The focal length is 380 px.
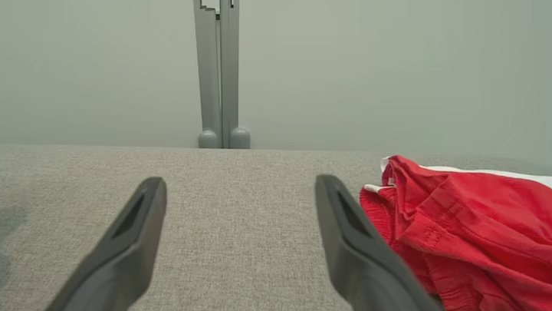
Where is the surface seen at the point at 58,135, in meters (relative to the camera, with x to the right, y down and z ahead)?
(-0.409, -0.038, 0.665)

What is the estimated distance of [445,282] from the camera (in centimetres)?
23.5

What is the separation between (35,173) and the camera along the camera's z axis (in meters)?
0.34

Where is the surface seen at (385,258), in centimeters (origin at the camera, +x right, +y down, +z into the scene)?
(2.3, 2.1, 8.3)

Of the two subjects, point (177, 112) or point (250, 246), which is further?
point (177, 112)

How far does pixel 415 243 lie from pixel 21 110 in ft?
2.24

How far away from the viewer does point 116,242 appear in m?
0.08

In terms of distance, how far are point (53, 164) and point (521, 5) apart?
0.67 m

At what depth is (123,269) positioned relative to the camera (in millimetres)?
76

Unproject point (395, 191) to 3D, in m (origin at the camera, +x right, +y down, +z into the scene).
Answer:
(0.087, 0.026, 0.291)

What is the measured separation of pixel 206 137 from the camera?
2.289ft

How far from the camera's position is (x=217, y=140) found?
710 mm

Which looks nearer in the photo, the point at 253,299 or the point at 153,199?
the point at 153,199

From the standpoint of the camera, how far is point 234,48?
62.5 centimetres

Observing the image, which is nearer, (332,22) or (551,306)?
(551,306)

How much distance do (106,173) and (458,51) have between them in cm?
56.6

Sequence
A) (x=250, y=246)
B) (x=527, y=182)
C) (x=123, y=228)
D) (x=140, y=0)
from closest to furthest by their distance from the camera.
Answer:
(x=123, y=228) < (x=250, y=246) < (x=527, y=182) < (x=140, y=0)

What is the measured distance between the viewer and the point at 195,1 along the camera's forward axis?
22.76 inches

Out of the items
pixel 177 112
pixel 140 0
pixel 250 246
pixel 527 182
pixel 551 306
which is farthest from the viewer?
pixel 177 112

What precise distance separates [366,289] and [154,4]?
0.60 meters

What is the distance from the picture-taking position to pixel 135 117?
663 millimetres

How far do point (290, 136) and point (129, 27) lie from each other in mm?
340

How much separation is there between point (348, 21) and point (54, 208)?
502mm
